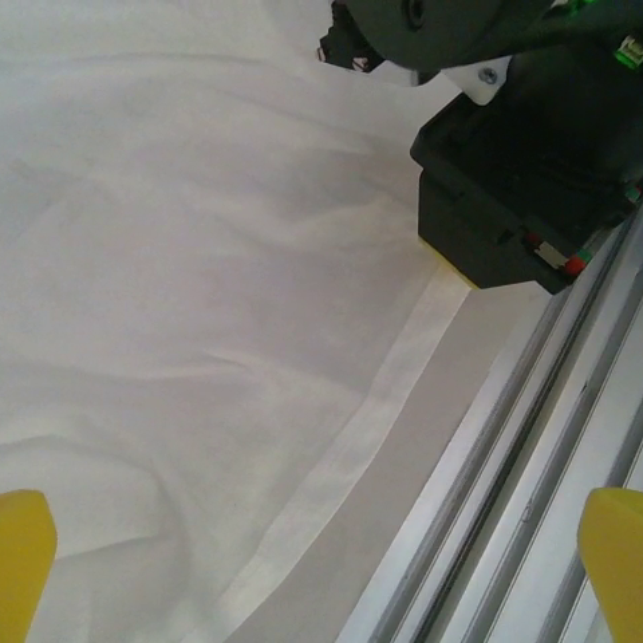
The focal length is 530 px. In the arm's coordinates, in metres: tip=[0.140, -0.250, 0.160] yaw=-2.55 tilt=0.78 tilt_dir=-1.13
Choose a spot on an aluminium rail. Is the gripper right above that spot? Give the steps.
Aluminium rail: at (575, 442)
Where the gripper would land: (270, 505)
Error right in the image ≈ 0.146 m
Error up in the image ≈ 0.026 m
Image right, in the arm's axes = (cos(yaw), sin(yaw)) = (cos(-2.55), sin(-2.55)) = (-0.830, -0.558)
Image up, in the arm's axes = (-sin(yaw), cos(yaw)) = (0.558, -0.830)
Move = error right · image right + error up · image up = 0.146 · (-0.830, -0.558) + 0.026 · (0.558, -0.830) = (-0.107, -0.103) m
New position = tip + move = (0.140, -0.250) + (-0.107, -0.103) = (0.033, -0.353) m
Length of the move = √((-0.107)² + (-0.103)²) = 0.149 m
Lined up (within 0.02 m)? 0.149 ≥ 0.02, so no
